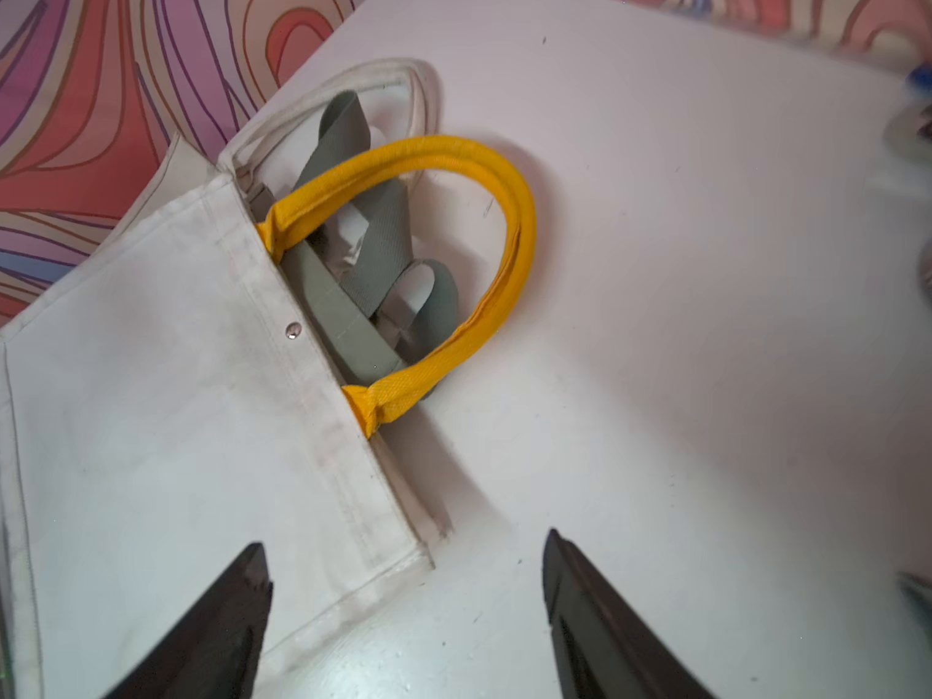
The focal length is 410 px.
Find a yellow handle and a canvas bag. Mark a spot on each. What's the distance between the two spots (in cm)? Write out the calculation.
Yellow handle: at (381, 400), depth: about 24.2 cm
Canvas bag: at (184, 433), depth: about 27.4 cm
Offset across the image: about 13.5 cm
Depth offset = 27.4 - 24.2 = 3.2 cm
Straight-line distance = sqrt(offset across the image^2 + depth offset^2) = sqrt(13.5^2 + 3.2^2) = 13.9 cm
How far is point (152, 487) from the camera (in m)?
0.266
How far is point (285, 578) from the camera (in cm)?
21.9
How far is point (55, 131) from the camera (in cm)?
41.1
